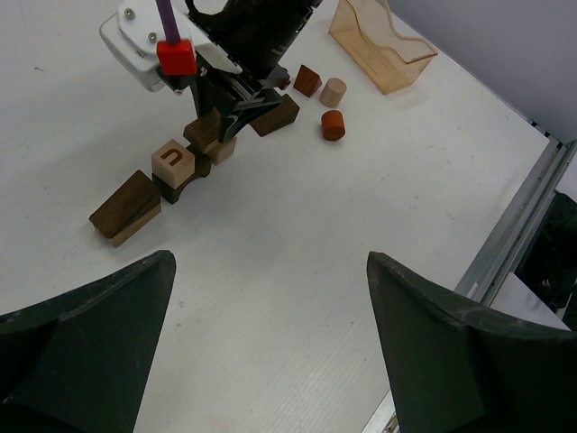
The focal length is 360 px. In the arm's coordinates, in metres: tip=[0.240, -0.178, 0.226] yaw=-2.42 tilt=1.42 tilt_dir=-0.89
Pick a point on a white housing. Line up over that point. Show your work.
White housing: pixel (135, 36)
Going straight down, the gripper lands at: (217, 349)
Gap right in the image ≈ -0.081 m
Gap up in the image ≈ 0.132 m
Image right, in the arm's axes = (cos(yaw), sin(yaw)) = (cos(-2.42), sin(-2.42)) = (-0.751, -0.661)
Image up, in the arm's axes = (-sin(yaw), cos(yaw)) = (0.661, -0.751)
Move = gap right × image right + gap up × image up = -0.081 × (-0.751, -0.661) + 0.132 × (0.661, -0.751) = (0.148, -0.046) m
Target = tip + move = (0.240, -0.178) + (0.148, -0.046) = (0.388, -0.224) m
Length of the move = √(0.148² + (-0.046)²) = 0.155 m
Lined up before the move (within 0.02 m)? 0.155 ≥ 0.02, so no
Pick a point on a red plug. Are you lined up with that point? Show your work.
Red plug: pixel (176, 56)
Going straight down, the gripper lands at: (217, 349)
Gap right in the image ≈ -0.056 m
Gap up in the image ≈ 0.115 m
Image right, in the arm's axes = (cos(yaw), sin(yaw)) = (cos(-2.42), sin(-2.42)) = (-0.751, -0.661)
Image up, in the arm's axes = (-sin(yaw), cos(yaw)) = (0.661, -0.751)
Move = gap right × image right + gap up × image up = -0.056 × (-0.751, -0.661) + 0.115 × (0.661, -0.751) = (0.118, -0.049) m
Target = tip + move = (0.240, -0.178) + (0.118, -0.049) = (0.358, -0.227) m
Length of the move = √(0.118² + (-0.049)²) = 0.128 m
Lined up (within 0.02 m)? 0.128 ≥ 0.02, so no
